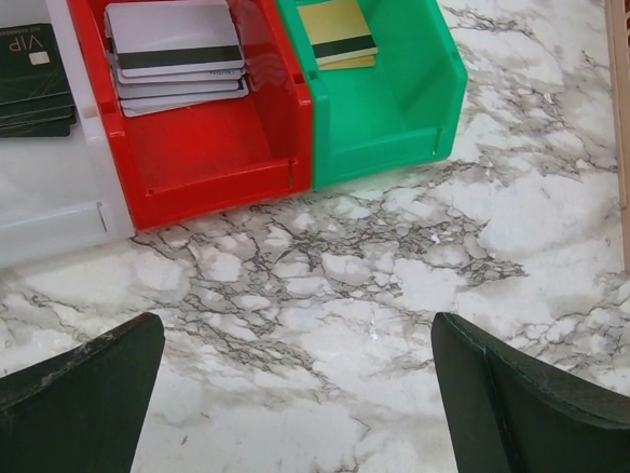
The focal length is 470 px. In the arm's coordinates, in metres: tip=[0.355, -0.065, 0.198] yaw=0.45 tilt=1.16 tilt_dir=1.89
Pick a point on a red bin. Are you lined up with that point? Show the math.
Red bin: pixel (216, 178)
Going straight down, the gripper lands at: (231, 360)
Offset right in the image ≈ -0.021 m
Offset up in the image ≈ 0.109 m
Image right, in the arm's axes = (cos(yaw), sin(yaw)) = (cos(0.45), sin(0.45)) = (0.900, 0.435)
Image up, in the arm's axes = (-sin(yaw), cos(yaw)) = (-0.435, 0.900)
Move = offset right · image right + offset up · image up = -0.021 · (0.900, 0.435) + 0.109 · (-0.435, 0.900) = (-0.066, 0.089) m
New position = tip + move = (0.355, -0.065) + (-0.066, 0.089) = (0.289, 0.024) m
Distance to move = √((-0.066)² + 0.089²) = 0.111 m
Lined up (within 0.02 m)? 0.111 ≥ 0.02, so no
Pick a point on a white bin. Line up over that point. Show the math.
White bin: pixel (0, 232)
Going straight down, the gripper lands at: (231, 360)
Offset right in the image ≈ -0.135 m
Offset up in the image ≈ 0.063 m
Image right, in the arm's axes = (cos(yaw), sin(yaw)) = (cos(0.45), sin(0.45)) = (0.900, 0.435)
Image up, in the arm's axes = (-sin(yaw), cos(yaw)) = (-0.435, 0.900)
Move = offset right · image right + offset up · image up = -0.135 · (0.900, 0.435) + 0.063 · (-0.435, 0.900) = (-0.149, -0.002) m
New position = tip + move = (0.355, -0.065) + (-0.149, -0.002) = (0.206, -0.067) m
Distance to move = √((-0.149)² + (-0.002)²) = 0.149 m
Lined up before moving (within 0.02 m)? 0.149 ≥ 0.02, so no
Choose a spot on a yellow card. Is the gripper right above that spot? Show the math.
Yellow card: pixel (338, 27)
Going straight down, the gripper lands at: (231, 360)
Offset right in the image ≈ 0.073 m
Offset up in the image ≈ 0.276 m
Image right, in the arm's axes = (cos(yaw), sin(yaw)) = (cos(0.45), sin(0.45)) = (0.900, 0.435)
Image up, in the arm's axes = (-sin(yaw), cos(yaw)) = (-0.435, 0.900)
Move = offset right · image right + offset up · image up = 0.073 · (0.900, 0.435) + 0.276 · (-0.435, 0.900) = (-0.054, 0.280) m
New position = tip + move = (0.355, -0.065) + (-0.054, 0.280) = (0.301, 0.215) m
Distance to move = √((-0.054)² + 0.280²) = 0.285 m
Lined up (within 0.02 m)? 0.285 ≥ 0.02, so no
